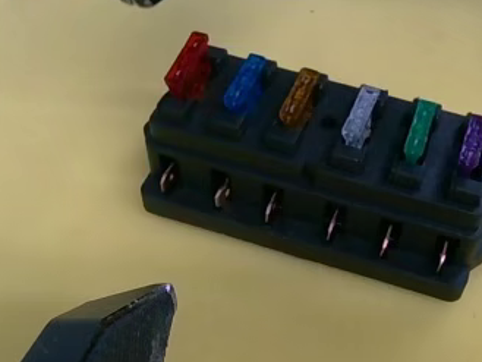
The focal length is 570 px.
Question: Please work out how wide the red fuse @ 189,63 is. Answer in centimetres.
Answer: I'd estimate 1.0 cm.

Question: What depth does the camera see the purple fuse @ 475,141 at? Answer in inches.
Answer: I'd say 5.9 in.

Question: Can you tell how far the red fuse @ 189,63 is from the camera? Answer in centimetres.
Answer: Close to 16.0 cm.

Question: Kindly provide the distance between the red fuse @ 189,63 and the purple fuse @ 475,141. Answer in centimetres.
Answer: My estimate is 8.1 cm.

